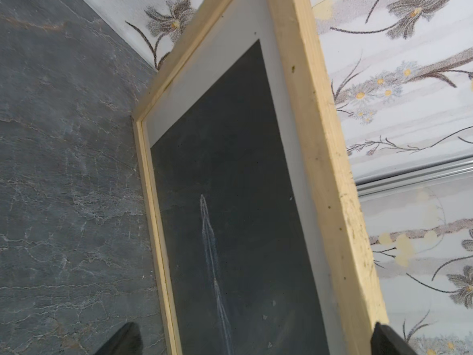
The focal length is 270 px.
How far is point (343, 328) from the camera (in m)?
0.15
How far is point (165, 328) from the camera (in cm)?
38.0
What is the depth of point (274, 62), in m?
0.19
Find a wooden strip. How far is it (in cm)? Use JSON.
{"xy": [321, 138], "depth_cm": 15.8}
